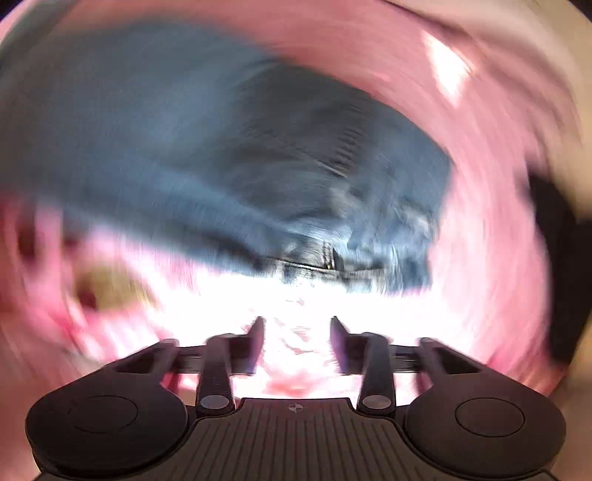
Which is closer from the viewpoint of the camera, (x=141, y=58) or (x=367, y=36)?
(x=141, y=58)

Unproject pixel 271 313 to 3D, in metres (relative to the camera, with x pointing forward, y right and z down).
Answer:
(0.199, -0.014, 0.041)

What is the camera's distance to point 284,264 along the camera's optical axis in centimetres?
20.9

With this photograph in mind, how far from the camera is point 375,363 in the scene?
7.5 cm

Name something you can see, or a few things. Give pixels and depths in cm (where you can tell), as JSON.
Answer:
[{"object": "dark garment", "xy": [558, 266]}, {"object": "jeans", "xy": [221, 147], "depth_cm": 21.0}, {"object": "sunlit bedspread", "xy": [481, 259], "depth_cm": 30.0}, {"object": "pale quilted cover", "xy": [518, 33]}]

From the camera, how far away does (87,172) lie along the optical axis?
17.0cm

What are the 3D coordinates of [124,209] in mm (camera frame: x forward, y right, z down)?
(177, -125, -36)

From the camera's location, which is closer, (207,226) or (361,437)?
(361,437)

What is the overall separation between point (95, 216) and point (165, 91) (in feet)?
0.426

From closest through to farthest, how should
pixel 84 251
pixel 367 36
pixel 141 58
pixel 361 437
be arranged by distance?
pixel 361 437 < pixel 84 251 < pixel 141 58 < pixel 367 36

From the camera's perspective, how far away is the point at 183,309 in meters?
0.180

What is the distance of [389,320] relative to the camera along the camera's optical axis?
230mm

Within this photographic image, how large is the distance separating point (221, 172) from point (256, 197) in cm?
3.5

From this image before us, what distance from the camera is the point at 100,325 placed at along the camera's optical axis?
0.158m

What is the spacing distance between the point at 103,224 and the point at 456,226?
37.3cm

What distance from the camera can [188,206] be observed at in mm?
193

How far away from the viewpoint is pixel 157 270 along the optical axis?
179 millimetres

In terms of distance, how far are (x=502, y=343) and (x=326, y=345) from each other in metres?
0.276
